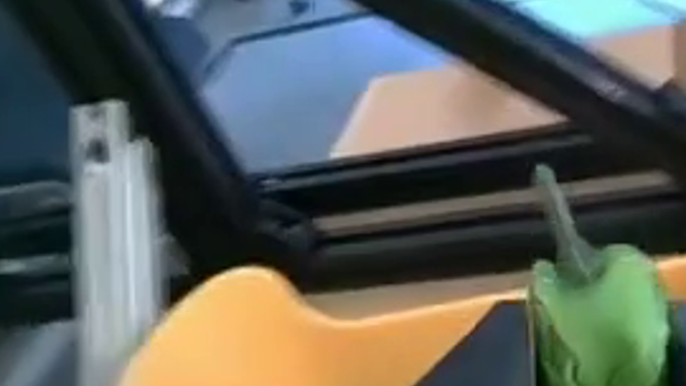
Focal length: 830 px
farther of pixel (x=323, y=31) and the small green vegetable at (x=603, y=369)	Pixel (x=323, y=31).
measured depth of pixel (x=158, y=123)	34cm.
range to pixel (x=255, y=201)	36cm.
pixel (x=196, y=209) z-depth	35cm.
